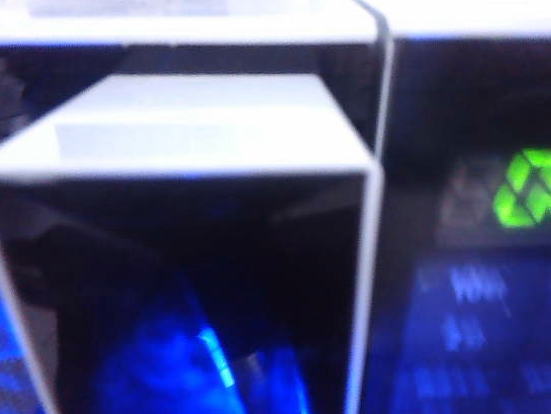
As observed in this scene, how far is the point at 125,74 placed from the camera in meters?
0.09

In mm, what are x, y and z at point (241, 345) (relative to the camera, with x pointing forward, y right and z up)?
(69, -5, -21)

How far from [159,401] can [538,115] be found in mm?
82

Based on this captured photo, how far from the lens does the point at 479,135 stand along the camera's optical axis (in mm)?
85

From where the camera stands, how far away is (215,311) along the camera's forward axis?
6.5 cm

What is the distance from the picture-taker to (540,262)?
10.4 centimetres

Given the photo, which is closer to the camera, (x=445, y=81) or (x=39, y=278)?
(x=39, y=278)

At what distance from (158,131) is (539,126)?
68mm

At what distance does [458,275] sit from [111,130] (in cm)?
8.0

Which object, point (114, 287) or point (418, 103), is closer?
point (114, 287)

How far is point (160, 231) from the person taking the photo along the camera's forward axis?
57 millimetres

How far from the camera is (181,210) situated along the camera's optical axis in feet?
0.18

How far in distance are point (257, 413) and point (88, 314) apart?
31mm

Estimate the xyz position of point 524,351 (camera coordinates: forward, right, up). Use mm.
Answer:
(116, 63, -37)

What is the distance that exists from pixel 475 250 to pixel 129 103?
7.7 cm

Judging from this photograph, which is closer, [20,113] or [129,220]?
[129,220]

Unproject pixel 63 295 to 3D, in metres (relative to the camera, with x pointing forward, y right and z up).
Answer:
(0.061, -0.028, -0.011)

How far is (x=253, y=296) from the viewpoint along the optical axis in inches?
2.52

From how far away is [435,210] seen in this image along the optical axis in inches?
3.65

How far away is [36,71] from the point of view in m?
0.08
